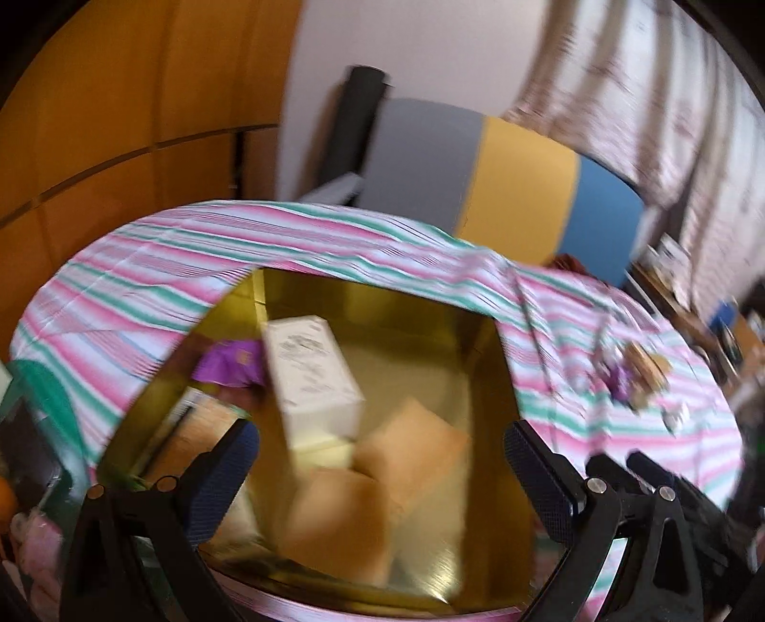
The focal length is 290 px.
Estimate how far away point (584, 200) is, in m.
0.801
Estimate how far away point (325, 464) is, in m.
0.207
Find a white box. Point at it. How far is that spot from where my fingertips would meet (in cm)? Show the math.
Where the fingertips would meet: pixel (379, 411), depth ≈ 13.1 cm
White box: pixel (320, 398), depth ≈ 18.4 cm
Forward = object depth - fingertip depth = 18.4 - 13.1 = 5.3 cm
Right of the fingertips ≈ -3.8 cm
Down from the fingertips ≈ 0.6 cm
Straight-line distance = √(forward² + right² + down²) = √(5.3² + (-3.8)² + 0.6²) = 6.5 cm
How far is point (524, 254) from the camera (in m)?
0.938
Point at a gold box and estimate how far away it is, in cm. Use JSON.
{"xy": [463, 553], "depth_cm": 16.5}
